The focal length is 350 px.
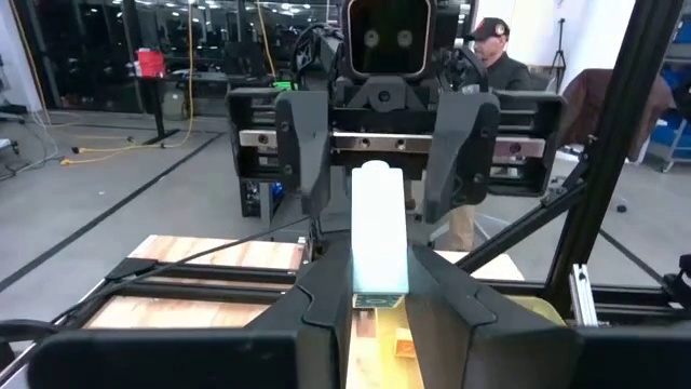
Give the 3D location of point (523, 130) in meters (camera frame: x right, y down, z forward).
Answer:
(0.095, -0.037, 0.188)

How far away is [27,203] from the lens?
2564 mm

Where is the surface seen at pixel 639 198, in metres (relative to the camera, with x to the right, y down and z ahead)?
(2.582, 0.004, 3.055)

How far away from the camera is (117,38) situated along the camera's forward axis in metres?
4.173

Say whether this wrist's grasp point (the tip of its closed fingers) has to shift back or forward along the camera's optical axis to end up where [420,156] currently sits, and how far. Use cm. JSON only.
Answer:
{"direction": "forward", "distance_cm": 9.0}

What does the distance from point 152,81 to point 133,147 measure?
0.752m

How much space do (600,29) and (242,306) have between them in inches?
174.97

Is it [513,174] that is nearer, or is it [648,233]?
[513,174]

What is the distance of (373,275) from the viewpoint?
3.66 inches

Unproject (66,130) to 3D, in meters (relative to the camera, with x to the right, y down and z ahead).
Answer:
(-3.338, -0.802, 4.101)

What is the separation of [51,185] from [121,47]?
2.212m

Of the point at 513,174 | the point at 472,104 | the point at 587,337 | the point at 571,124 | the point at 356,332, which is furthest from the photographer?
the point at 571,124

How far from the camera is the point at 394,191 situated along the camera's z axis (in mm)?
106

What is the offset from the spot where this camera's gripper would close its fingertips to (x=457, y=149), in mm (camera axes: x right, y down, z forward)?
(37, -40, 39)

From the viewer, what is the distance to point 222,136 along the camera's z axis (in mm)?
4265

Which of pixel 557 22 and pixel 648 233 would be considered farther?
pixel 557 22

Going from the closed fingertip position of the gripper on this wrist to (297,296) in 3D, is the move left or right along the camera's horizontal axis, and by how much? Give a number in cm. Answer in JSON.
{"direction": "left", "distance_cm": 2.0}

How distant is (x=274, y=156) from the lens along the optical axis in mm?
224

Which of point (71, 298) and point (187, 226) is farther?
point (187, 226)

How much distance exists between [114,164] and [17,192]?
2.531ft

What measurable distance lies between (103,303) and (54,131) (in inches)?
185.12

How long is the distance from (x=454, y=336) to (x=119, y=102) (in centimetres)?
548.2

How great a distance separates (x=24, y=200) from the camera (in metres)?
2.598

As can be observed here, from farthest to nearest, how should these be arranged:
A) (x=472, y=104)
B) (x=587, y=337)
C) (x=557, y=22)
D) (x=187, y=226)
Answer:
1. (x=557, y=22)
2. (x=187, y=226)
3. (x=472, y=104)
4. (x=587, y=337)

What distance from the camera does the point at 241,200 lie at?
2493 mm

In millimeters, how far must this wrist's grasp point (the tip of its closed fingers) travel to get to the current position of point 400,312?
468

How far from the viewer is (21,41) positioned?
3.881 m
